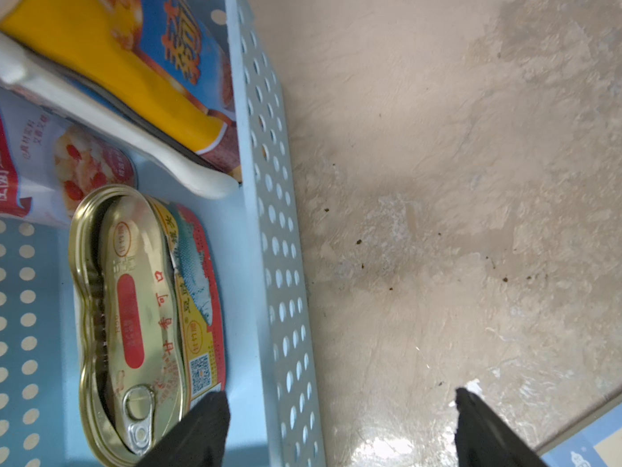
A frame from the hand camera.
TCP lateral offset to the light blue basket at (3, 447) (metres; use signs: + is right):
-0.212
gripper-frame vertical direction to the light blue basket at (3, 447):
down
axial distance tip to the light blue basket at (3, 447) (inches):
1.9
